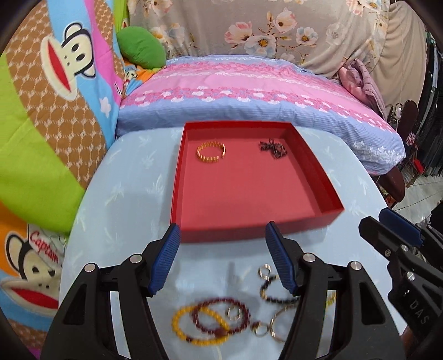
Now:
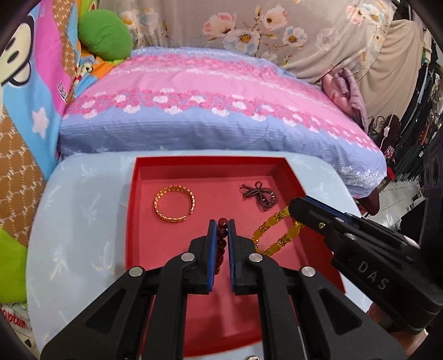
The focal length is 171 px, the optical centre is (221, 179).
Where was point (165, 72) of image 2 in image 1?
[199, 75]
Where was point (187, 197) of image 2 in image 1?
[221, 148]
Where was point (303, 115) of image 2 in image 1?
[314, 100]
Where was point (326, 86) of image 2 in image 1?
[343, 79]
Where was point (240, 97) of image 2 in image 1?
[260, 89]
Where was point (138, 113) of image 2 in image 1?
[182, 102]
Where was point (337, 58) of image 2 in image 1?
[348, 51]
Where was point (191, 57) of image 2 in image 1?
[218, 63]
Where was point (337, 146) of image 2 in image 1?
[345, 122]
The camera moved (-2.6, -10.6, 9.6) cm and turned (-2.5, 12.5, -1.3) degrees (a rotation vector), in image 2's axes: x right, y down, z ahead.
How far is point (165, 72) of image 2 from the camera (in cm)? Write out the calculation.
In image 1: (199, 75)
Lens distortion: too large to triangulate
Depth by eye: about 48.0 cm
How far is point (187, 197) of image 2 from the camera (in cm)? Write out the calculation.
In image 1: (221, 148)
Lens distortion: small
Without the rotation = (221, 148) rotated by (2.5, -12.5, 1.3) degrees = (184, 139)
Shift in y = 139 - 197 = -58 px
Pixels from centre = 139 - 179 = -40 px
Depth = (focal length * move down - pixels from centre * move ahead) / shift = (171 * (-10.6) - (-40) * 9.6) / (-58) = (-1812.6 - (-384)) / (-58) = -1428.6 / (-58) = 24.6 cm
